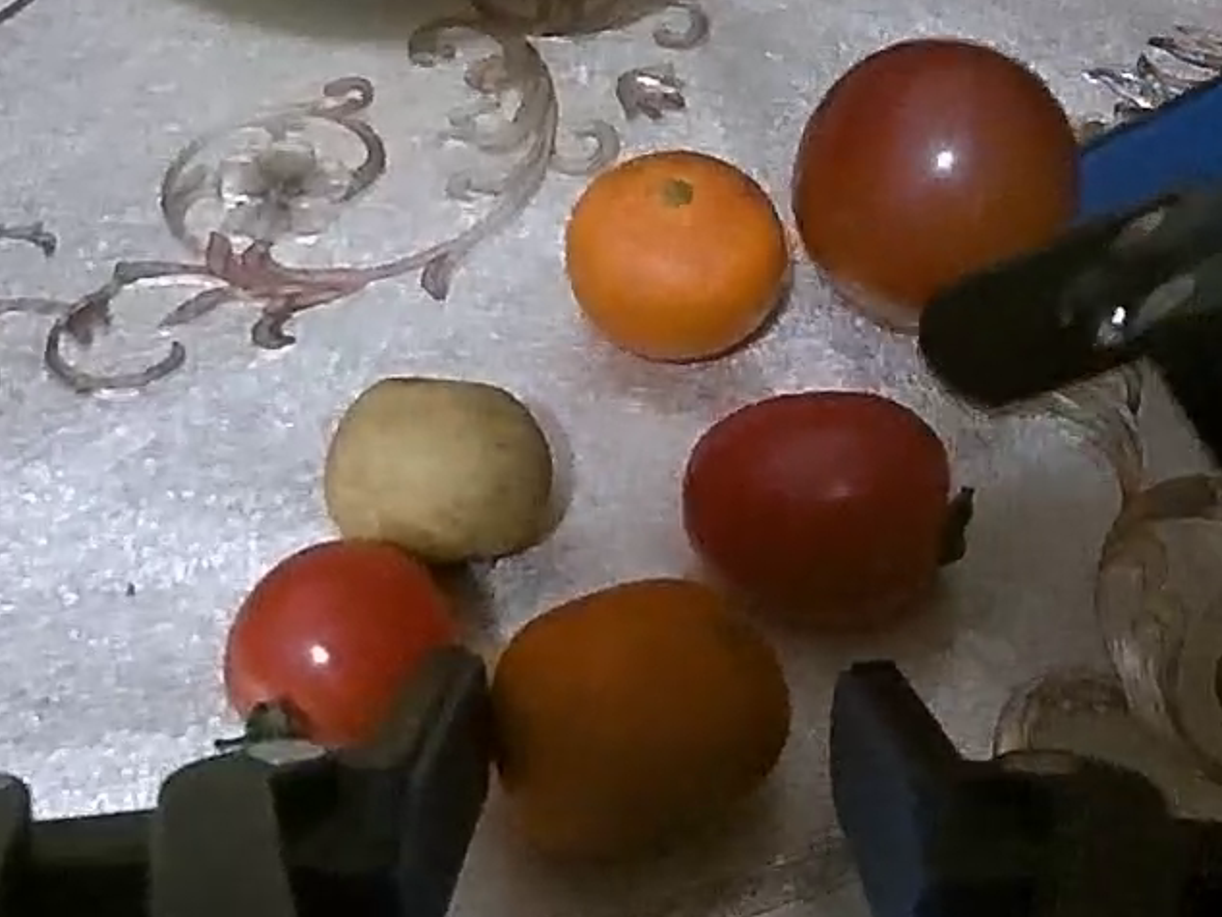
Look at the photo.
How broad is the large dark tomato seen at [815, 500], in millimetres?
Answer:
37 millimetres
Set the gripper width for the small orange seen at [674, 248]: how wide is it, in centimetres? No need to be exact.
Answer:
3 centimetres
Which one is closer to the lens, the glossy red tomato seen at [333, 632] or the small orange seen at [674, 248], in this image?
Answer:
The glossy red tomato
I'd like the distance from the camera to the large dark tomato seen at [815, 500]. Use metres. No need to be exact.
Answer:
0.17 metres
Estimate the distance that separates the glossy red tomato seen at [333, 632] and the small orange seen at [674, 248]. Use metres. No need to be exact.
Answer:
0.07 metres
